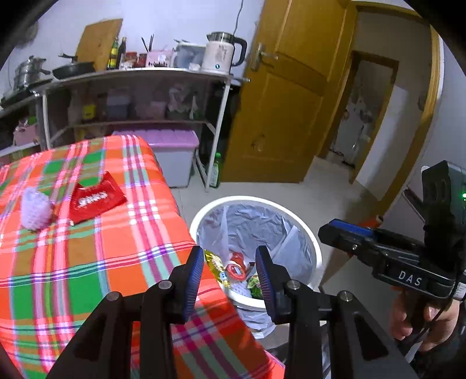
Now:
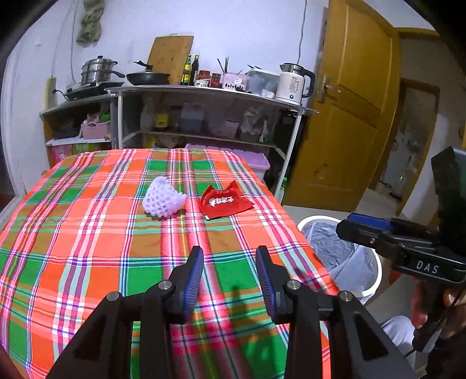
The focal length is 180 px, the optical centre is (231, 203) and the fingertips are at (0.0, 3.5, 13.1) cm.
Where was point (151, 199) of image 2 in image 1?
[23, 211]
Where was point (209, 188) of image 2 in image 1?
[77, 187]
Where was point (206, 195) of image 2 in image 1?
[76, 195]
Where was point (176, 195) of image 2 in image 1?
[42, 203]
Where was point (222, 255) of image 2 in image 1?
[76, 269]
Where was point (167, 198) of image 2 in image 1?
[33, 208]
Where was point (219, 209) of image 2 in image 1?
[85, 210]
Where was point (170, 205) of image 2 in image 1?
[36, 216]
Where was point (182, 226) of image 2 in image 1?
[50, 237]
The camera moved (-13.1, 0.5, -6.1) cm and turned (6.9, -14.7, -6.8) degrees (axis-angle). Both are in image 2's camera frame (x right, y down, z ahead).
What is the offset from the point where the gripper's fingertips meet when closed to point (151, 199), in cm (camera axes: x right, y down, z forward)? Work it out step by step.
In image 1: (23, 211)
Lens distortion: too large to triangulate
Depth ~ 23.9 cm
Right of the camera ~ -11.4 cm
Down from the camera ~ -0.6 cm
From the fingertips = (right, down, depth) - fingertips = (-11.4, -0.6, 23.9) - (0.0, 3.5, 13.1) = (-11.4, -4.1, 10.8) cm
If I closed now, would that point be between the fingertips? no
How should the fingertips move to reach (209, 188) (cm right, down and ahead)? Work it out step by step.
In image 1: (77, 187)
Lens distortion: too large to triangulate
Depth ~ 30.3 cm
Right of the camera = (x - centre x) * depth / focal length = (209 - 231) * 30.3 / 180 = -3.7 cm
Down from the camera = (y - centre y) * depth / focal length = (188 - 203) * 30.3 / 180 = -2.5 cm
From the fingertips = (right, down, depth) - fingertips = (-3.7, -2.5, 30.3) - (0.0, 3.5, 13.1) = (-3.7, -6.0, 17.2) cm
If I closed now, would that point be between the fingertips? no
